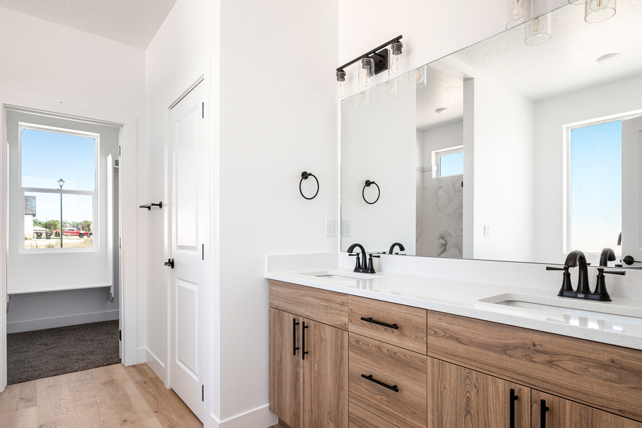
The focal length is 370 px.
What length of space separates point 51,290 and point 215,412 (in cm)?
313

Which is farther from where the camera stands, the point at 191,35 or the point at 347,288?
the point at 191,35

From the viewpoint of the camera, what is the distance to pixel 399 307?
1.34 metres

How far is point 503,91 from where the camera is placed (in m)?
1.61

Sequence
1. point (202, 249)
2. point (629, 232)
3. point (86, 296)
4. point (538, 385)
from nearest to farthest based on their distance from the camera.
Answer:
1. point (538, 385)
2. point (629, 232)
3. point (202, 249)
4. point (86, 296)

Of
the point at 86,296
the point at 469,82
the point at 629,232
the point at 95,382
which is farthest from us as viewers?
the point at 86,296

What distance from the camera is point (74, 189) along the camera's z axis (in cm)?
440

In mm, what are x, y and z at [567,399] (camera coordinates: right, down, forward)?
(616, 465, 901)

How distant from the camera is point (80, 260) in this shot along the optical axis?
14.2 ft

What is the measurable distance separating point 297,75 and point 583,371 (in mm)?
1983

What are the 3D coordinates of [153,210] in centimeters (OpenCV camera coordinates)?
(-131, -2, 294)

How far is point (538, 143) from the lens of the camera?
1.46 m

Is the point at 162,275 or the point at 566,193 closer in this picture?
the point at 566,193

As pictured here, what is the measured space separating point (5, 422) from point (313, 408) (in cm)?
179

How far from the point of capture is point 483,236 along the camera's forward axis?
1.66m

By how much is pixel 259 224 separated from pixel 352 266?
0.66 metres

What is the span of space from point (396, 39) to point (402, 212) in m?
0.94

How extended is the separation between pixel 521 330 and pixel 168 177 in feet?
7.82

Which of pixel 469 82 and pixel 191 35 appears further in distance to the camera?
pixel 191 35

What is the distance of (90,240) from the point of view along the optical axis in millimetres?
4464

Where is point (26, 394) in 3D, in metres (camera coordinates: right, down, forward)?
(-1.95, 1.20, 2.48)

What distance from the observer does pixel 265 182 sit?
2.09 meters

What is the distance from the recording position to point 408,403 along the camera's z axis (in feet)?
4.25
